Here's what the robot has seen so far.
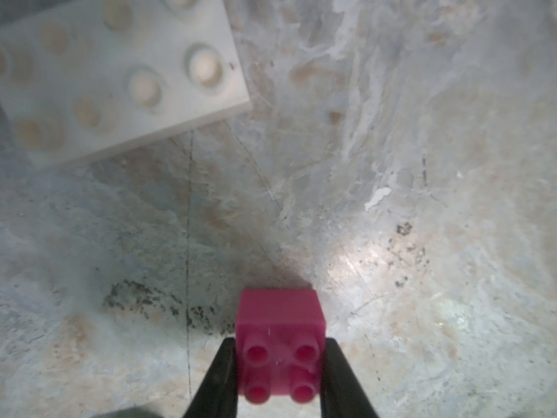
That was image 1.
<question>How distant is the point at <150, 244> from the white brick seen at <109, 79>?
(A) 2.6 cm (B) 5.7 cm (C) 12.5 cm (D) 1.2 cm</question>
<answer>(B) 5.7 cm</answer>
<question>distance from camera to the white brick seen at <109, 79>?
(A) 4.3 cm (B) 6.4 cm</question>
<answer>(B) 6.4 cm</answer>
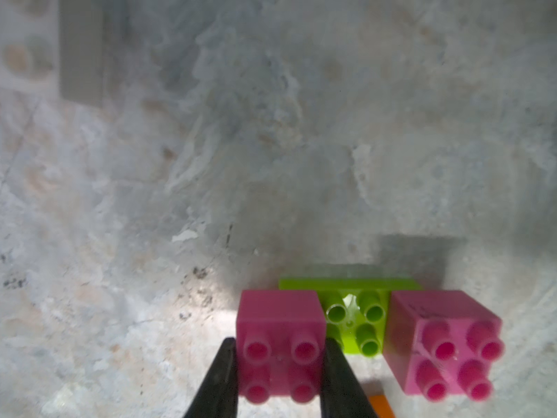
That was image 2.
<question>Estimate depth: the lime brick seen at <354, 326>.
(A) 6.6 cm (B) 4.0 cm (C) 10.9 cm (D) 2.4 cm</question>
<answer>(C) 10.9 cm</answer>
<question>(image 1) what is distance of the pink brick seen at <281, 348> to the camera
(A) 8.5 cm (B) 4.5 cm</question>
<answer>(A) 8.5 cm</answer>
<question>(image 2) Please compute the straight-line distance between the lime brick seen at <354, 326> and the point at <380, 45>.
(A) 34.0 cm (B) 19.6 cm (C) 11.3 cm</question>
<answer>(C) 11.3 cm</answer>
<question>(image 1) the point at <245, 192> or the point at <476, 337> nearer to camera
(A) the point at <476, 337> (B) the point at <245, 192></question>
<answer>(B) the point at <245, 192></answer>
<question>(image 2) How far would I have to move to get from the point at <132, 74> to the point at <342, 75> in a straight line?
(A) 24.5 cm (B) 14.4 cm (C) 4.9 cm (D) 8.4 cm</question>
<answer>(D) 8.4 cm</answer>
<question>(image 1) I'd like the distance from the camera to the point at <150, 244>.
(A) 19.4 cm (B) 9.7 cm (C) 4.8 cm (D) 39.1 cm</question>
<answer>(B) 9.7 cm</answer>
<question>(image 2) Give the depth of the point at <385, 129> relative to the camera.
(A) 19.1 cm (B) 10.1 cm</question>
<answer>(B) 10.1 cm</answer>
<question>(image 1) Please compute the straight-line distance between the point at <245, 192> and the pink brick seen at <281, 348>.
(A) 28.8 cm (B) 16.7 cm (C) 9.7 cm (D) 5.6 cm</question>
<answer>(D) 5.6 cm</answer>
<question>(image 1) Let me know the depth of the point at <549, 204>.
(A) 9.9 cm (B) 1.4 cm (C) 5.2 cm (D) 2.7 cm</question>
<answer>(A) 9.9 cm</answer>
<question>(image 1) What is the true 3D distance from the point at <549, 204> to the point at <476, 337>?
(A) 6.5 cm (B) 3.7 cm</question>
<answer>(A) 6.5 cm</answer>
